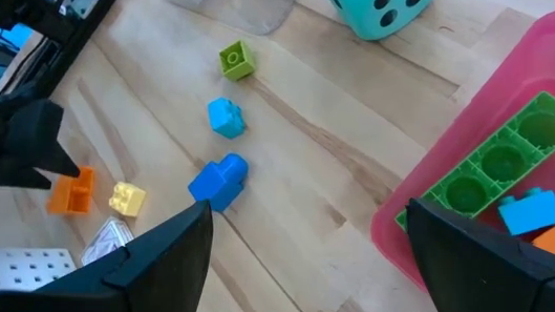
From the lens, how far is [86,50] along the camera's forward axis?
0.567 meters

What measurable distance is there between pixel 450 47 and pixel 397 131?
0.085m

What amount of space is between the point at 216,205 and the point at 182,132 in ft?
0.391

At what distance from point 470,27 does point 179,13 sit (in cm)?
36.4

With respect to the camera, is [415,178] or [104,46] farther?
[104,46]

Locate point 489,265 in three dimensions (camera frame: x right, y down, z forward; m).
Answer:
(0.044, 0.023, 0.069)

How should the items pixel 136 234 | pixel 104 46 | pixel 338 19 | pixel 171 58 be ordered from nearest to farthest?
pixel 338 19, pixel 136 234, pixel 171 58, pixel 104 46

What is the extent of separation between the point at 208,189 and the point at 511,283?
291 millimetres

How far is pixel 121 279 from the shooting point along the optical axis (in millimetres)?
60

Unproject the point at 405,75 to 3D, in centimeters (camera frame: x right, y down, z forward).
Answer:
(11.4, -7.2, 30.1)

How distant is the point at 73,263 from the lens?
17.58 inches

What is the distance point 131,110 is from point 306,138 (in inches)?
10.65

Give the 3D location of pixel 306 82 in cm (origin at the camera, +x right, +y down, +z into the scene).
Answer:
(3.0, -7.5, 34.8)

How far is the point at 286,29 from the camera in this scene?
378mm

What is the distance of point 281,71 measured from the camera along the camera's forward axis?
1.201 feet

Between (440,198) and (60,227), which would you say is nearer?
(440,198)

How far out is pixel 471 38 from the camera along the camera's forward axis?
281mm

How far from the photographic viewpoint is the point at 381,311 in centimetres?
26.2

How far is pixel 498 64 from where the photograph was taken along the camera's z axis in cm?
26.7

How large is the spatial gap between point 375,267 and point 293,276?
74mm

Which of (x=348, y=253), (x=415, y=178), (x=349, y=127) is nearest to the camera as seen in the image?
(x=415, y=178)

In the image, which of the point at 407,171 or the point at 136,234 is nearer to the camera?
the point at 407,171

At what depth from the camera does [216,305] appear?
1.091ft
